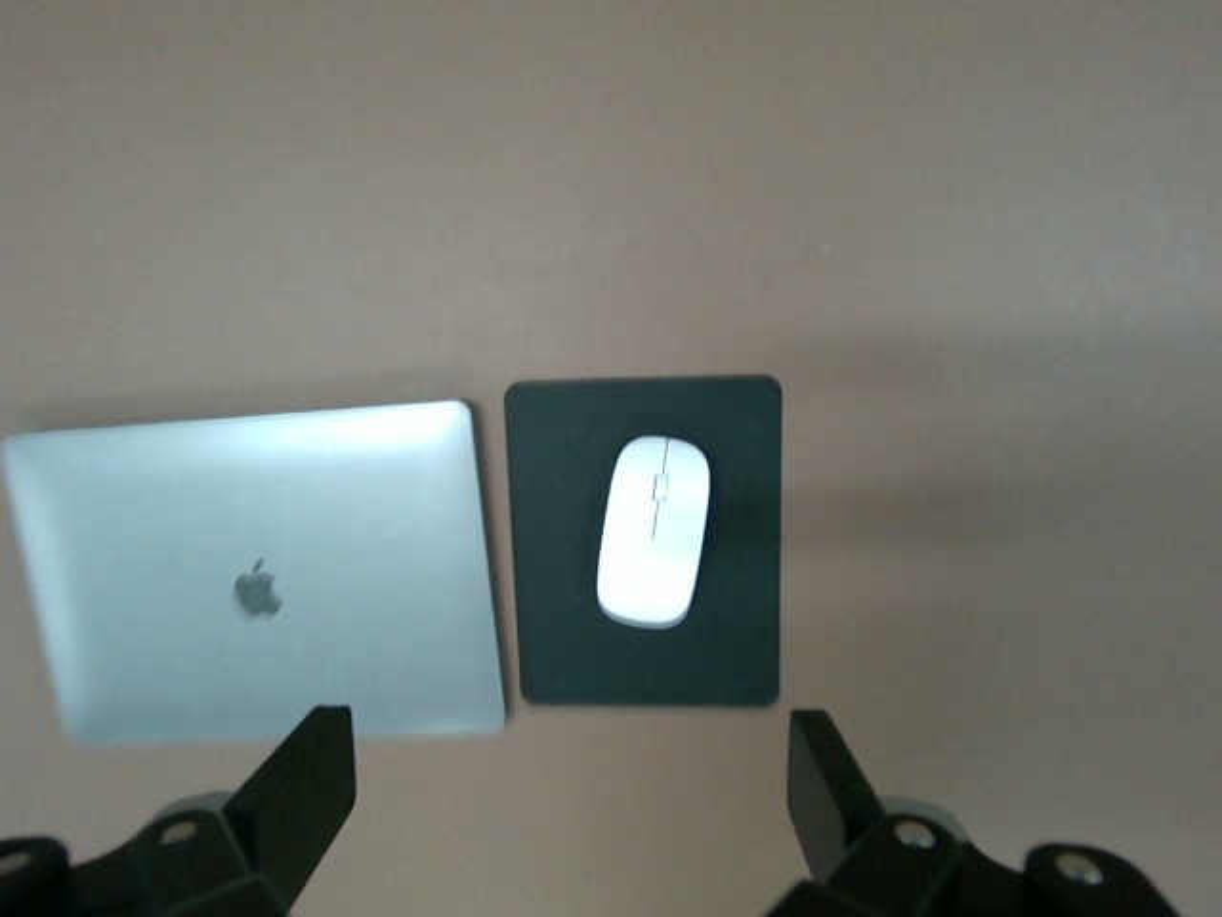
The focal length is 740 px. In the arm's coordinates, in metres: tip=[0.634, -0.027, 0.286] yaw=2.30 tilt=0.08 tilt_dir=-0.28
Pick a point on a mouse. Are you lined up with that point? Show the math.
Mouse: pixel (653, 532)
Where the gripper would land: (632, 511)
Gap right in the picture ≈ 0.013 m
Gap up in the picture ≈ -0.011 m
Picture right, in the arm's axes = (cos(yaw), sin(yaw)) = (cos(2.30), sin(2.30)) = (-0.666, 0.746)
Picture up, in the arm's axes = (-sin(yaw), cos(yaw)) = (-0.746, -0.666)
Move = gap right × picture right + gap up × picture up = 0.013 × (-0.666, 0.746) + (-0.011) × (-0.746, -0.666) = (0.000, 0.017) m
Target = tip + move = (0.634, -0.027) + (0.000, 0.017) = (0.634, -0.010) m
Distance to move = √(0.000² + 0.017²) = 0.017 m
Lined up (within 0.02 m)? 0.017 < 0.02, so yes
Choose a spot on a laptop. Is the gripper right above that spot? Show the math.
Laptop: pixel (258, 568)
Where the gripper would land: (632, 511)
Gap right in the picture ≈ -0.237 m
Gap up in the picture ≈ -0.035 m
Picture right, in the arm's axes = (cos(yaw), sin(yaw)) = (cos(2.30), sin(2.30)) = (-0.666, 0.746)
Picture up, in the arm's axes = (-sin(yaw), cos(yaw)) = (-0.746, -0.666)
Move = gap right × picture right + gap up × picture up = -0.237 × (-0.666, 0.746) + (-0.035) × (-0.746, -0.666) = (0.184, -0.153) m
Target = tip + move = (0.634, -0.027) + (0.184, -0.153) = (0.818, -0.180) m
Distance to move = √(0.184² + (-0.153)²) = 0.239 m
Lined up (within 0.02 m)? 0.239 ≥ 0.02, so no
